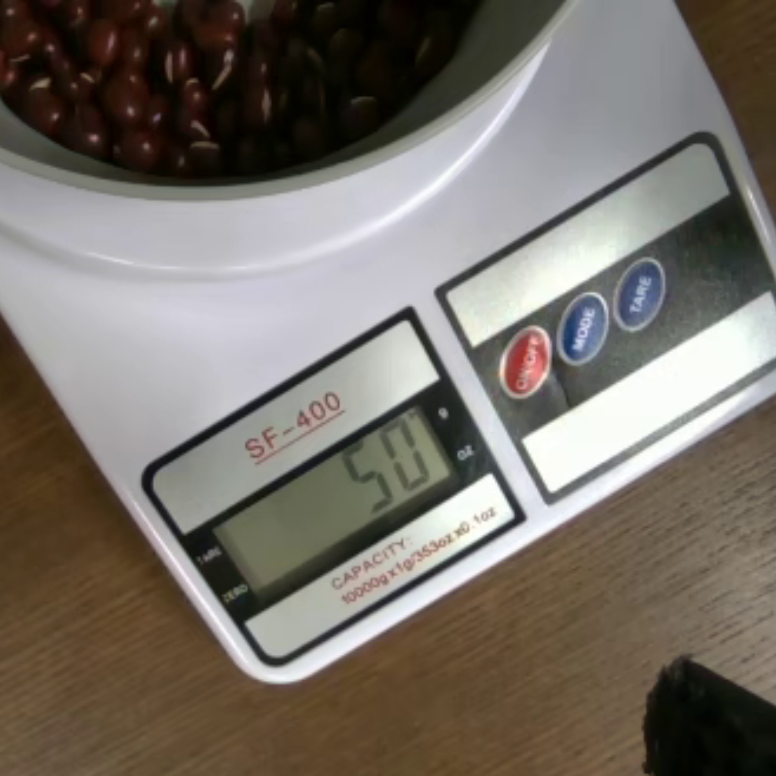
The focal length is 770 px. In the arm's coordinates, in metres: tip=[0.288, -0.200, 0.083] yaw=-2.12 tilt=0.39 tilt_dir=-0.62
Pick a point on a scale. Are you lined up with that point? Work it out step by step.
Scale: at (362, 402)
Going straight down, the gripper lands at: (288, 557)
Gap right in the image ~ 0.015 m
Gap up in the image ~ 0.034 m
Image right, in the arm's axes = (cos(yaw), sin(yaw)) = (cos(-2.12), sin(-2.12)) = (-0.522, -0.853)
Image up, in the arm's axes = (-sin(yaw), cos(yaw)) = (0.853, -0.522)
Move = gap right * image right + gap up * image up = 0.015 * (-0.522, -0.853) + 0.034 * (0.853, -0.522) = (0.021, -0.031) m
Target = tip + move = (0.288, -0.200) + (0.021, -0.031) = (0.309, -0.231) m
Distance to move = sqrt(0.021**2 + (-0.031)**2) = 0.037 m
Lined up (within 0.02 m)? 0.037 >= 0.02, so no
